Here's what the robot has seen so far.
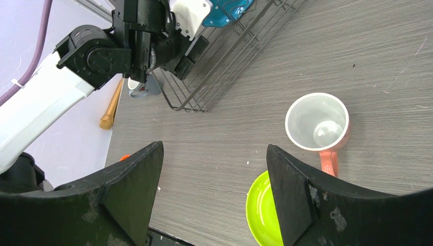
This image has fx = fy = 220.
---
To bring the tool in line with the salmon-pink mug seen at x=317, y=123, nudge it right.
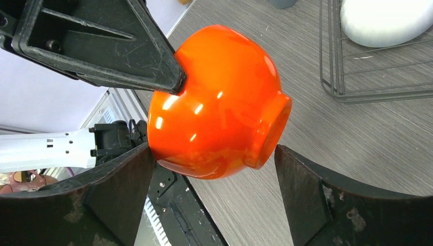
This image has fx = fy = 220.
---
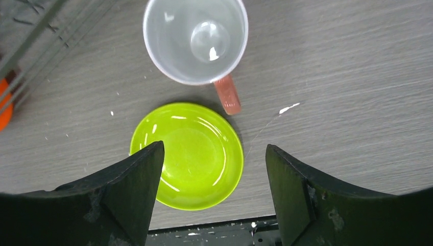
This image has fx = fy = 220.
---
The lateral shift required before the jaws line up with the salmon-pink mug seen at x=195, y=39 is 2.4 cm to the left.
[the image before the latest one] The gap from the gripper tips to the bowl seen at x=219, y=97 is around 4.7 cm.
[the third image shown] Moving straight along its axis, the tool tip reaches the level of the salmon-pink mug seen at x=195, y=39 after 16.2 cm.
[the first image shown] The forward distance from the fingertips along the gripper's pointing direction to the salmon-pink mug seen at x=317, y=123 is 16.4 cm.
